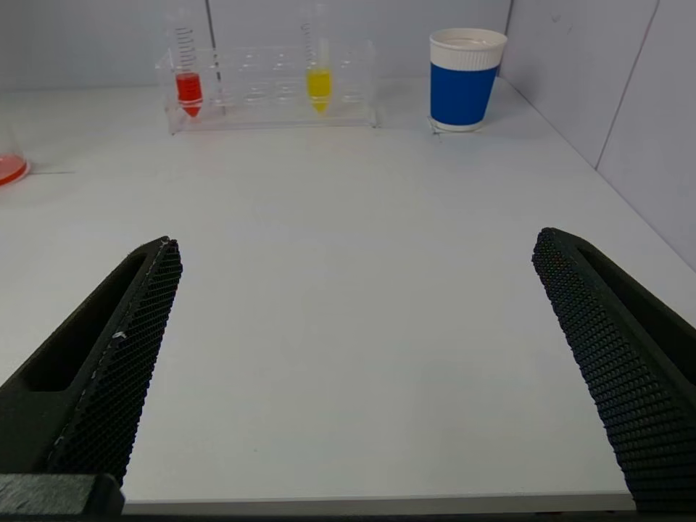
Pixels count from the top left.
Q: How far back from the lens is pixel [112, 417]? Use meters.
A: Roughly 0.082 meters from the viewpoint.
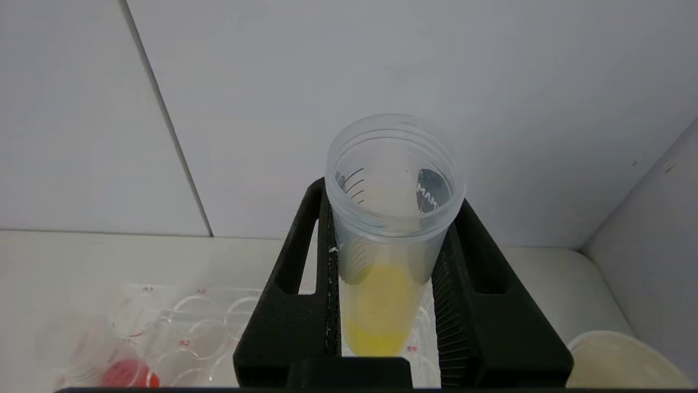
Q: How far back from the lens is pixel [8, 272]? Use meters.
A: Roughly 0.330 meters from the viewpoint.
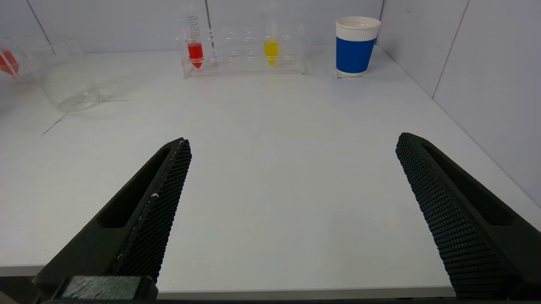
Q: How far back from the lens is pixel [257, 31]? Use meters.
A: Roughly 0.650 meters from the viewpoint.
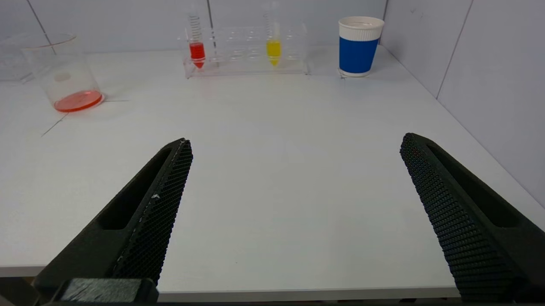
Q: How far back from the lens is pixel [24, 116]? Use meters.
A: Roughly 0.446 meters from the viewpoint.
